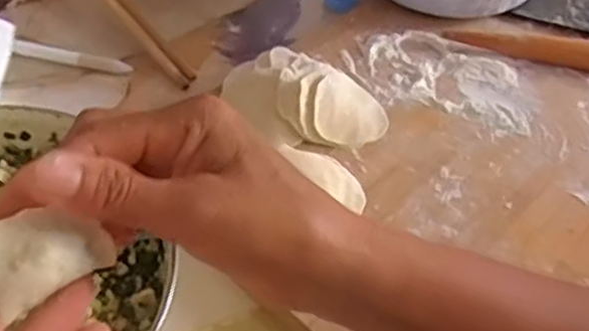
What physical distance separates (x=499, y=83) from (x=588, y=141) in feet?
0.276

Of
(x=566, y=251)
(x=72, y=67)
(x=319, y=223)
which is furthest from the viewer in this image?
(x=72, y=67)

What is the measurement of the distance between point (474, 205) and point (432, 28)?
7.35 inches

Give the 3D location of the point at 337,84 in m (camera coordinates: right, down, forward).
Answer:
(0.032, -0.060, 0.524)

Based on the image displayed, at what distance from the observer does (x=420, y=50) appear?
587 millimetres

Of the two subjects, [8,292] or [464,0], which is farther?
[464,0]

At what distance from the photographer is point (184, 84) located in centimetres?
57.3

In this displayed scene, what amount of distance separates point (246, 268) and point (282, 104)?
251mm

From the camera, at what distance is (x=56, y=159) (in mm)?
251

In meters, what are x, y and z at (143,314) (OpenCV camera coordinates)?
(-0.073, 0.072, 0.375)

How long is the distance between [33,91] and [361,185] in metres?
0.265

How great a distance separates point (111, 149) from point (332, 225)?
0.085m

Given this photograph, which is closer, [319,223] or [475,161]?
[319,223]

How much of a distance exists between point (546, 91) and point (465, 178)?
0.125 m

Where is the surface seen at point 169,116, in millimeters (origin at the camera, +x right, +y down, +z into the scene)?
(-45, -19, 271)

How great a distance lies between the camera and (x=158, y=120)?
0.270 meters

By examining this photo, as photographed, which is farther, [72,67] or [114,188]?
[72,67]

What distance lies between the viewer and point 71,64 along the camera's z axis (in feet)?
1.890

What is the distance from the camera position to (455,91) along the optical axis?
556 millimetres

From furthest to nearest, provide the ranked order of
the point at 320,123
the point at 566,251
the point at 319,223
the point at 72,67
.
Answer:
the point at 72,67, the point at 320,123, the point at 566,251, the point at 319,223

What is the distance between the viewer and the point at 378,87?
0.559 m

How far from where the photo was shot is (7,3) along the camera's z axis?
60.8 cm

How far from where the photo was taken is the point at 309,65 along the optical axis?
52.9cm
